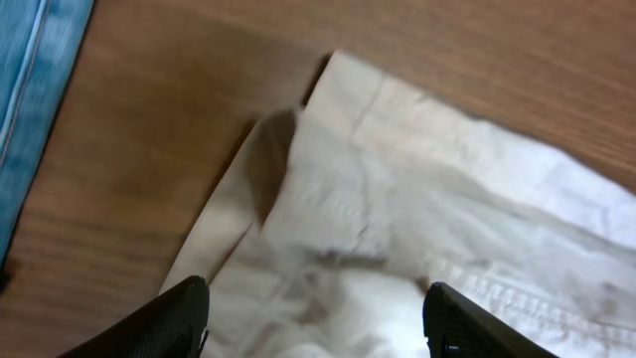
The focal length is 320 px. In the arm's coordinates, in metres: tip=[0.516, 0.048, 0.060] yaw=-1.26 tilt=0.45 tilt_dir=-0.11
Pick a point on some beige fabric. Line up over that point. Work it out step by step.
Beige fabric: pixel (424, 195)
Where the gripper would land: (291, 243)
Error right in the image ≈ 0.072 m
Error up in the image ≈ 0.023 m
Image right, in the arm's axes = (cos(yaw), sin(yaw)) = (cos(-1.26), sin(-1.26)) = (0.306, -0.952)
Image up, in the arm's axes = (-sin(yaw), cos(yaw)) = (0.952, 0.306)
Move = error right × image right + error up × image up = 0.072 × (0.306, -0.952) + 0.023 × (0.952, 0.306) = (0.044, -0.062) m
New position = tip + move = (0.516, 0.048) + (0.044, -0.062) = (0.560, -0.014) m
Distance to move = √(0.044² + (-0.062)²) = 0.076 m
Lined up before the move (within 0.02 m)? 0.076 ≥ 0.02, so no
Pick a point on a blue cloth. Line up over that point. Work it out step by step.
Blue cloth: pixel (43, 24)
Where the gripper would land: (291, 243)
Error right in the image ≈ -0.100 m
Error up in the image ≈ 0.092 m
Image right, in the arm's axes = (cos(yaw), sin(yaw)) = (cos(-1.26), sin(-1.26)) = (0.306, -0.952)
Image up, in the arm's axes = (-sin(yaw), cos(yaw)) = (0.952, 0.306)
Move = error right × image right + error up × image up = -0.100 × (0.306, -0.952) + 0.092 × (0.952, 0.306) = (0.057, 0.123) m
New position = tip + move = (0.516, 0.048) + (0.057, 0.123) = (0.573, 0.171) m
Distance to move = √(0.057² + 0.123²) = 0.136 m
Lined up before the move (within 0.02 m)? 0.136 ≥ 0.02, so no
